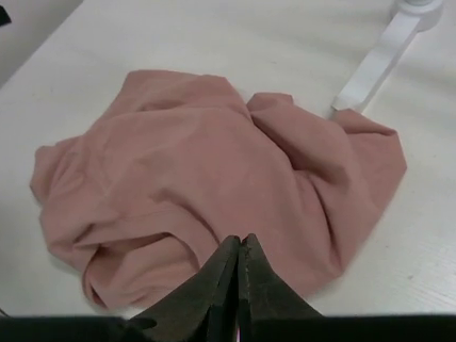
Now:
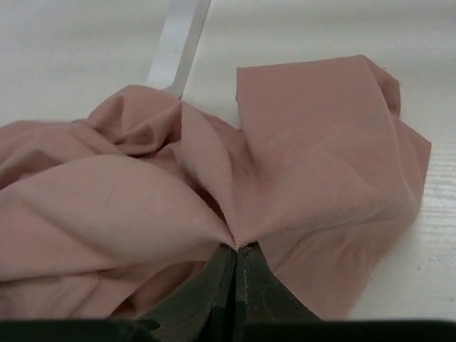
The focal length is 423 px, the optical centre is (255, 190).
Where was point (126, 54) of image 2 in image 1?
[318, 66]
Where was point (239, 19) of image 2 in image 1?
[424, 75]
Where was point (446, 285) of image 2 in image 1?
out of view
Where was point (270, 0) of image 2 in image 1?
[454, 70]
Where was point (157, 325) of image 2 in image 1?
on the gripper
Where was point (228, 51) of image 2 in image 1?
[409, 95]
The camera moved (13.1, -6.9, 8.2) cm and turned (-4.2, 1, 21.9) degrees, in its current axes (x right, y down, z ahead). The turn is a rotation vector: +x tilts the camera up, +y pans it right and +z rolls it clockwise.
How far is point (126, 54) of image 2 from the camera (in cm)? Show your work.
Same point in image 1: (318, 66)
Lens distortion: small
Corrected for the turn = (318, 66) rotated by (4.2, -1, -21.9) degrees = (254, 19)
Parallax in x = 254 - 126 = 128 px
Pixels from centre = 254 - 255 = -1 px
Depth = (focal length · move right - pixels from centre · move ahead) / parallax = (423 · 13.1 - (-1) · 8.2) / 128 = (5541.3 - (-8.2)) / 128 = 5549.5 / 128 = 43.4 cm
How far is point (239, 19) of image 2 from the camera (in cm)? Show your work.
Same point in image 1: (424, 75)
Lens distortion: small
Corrected for the turn = (424, 75) rotated by (4.2, -1, -21.9) degrees = (358, -13)
Parallax in x = 358 - 239 = 119 px
Pixels from centre = 358 - 255 = 103 px
Depth = (focal length · move right - pixels from centre · move ahead) / parallax = (423 · 13.1 - 103 · 8.2) / 119 = (5541.3 - 844.6) / 119 = 4696.7 / 119 = 39.5 cm
